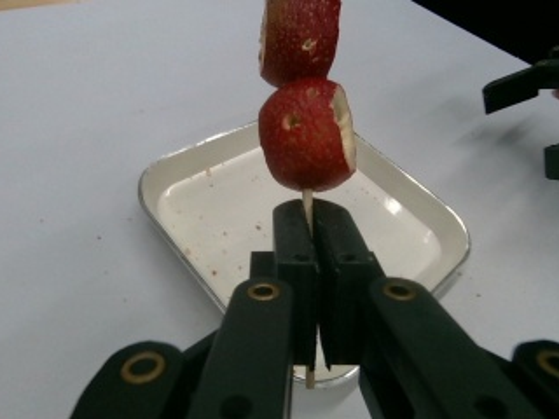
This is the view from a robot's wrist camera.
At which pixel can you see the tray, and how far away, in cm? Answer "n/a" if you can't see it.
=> (421,217), 24.3 cm
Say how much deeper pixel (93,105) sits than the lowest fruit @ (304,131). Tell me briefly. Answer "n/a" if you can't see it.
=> By about 17.3 cm.
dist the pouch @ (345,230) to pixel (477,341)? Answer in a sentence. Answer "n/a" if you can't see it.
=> n/a
